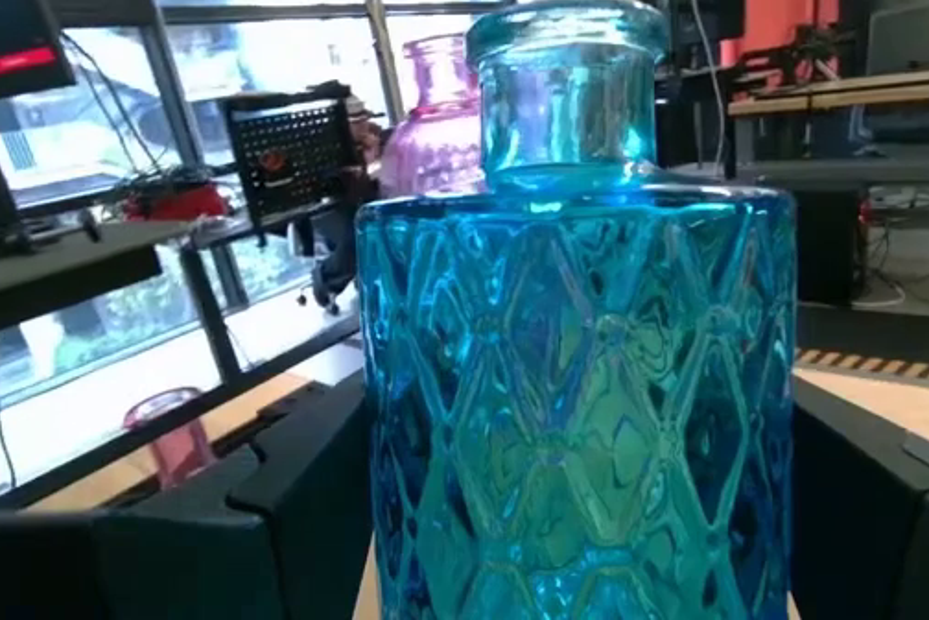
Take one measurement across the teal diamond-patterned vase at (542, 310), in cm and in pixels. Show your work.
True span ~ 5.7 cm
Edge pixels: (364, 310), (793, 310)
Apparent span = 793 - 364 = 429 px
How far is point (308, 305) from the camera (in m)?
3.277
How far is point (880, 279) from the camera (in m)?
2.558
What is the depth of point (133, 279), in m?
0.755
